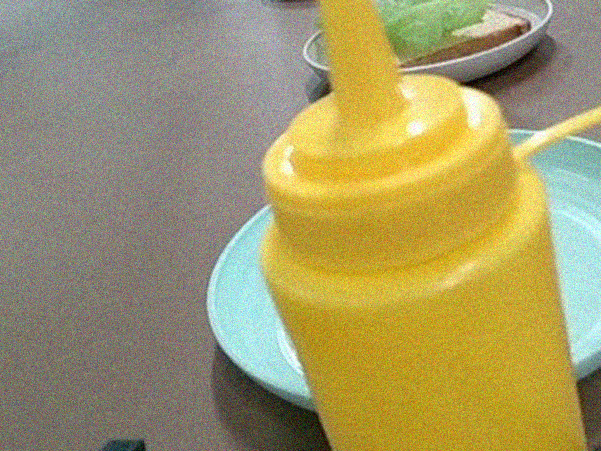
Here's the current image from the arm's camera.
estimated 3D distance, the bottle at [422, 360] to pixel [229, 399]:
8.5 inches
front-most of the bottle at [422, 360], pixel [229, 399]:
the bottle at [422, 360]
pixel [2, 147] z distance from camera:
25.8 inches
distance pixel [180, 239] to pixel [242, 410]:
6.2 inches
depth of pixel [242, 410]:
11.8 inches
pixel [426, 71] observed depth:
19.7 inches
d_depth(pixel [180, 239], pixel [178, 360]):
3.8 inches
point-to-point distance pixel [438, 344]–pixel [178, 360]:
9.9 inches
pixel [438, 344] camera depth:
4.0 inches
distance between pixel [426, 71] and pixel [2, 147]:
14.2 inches
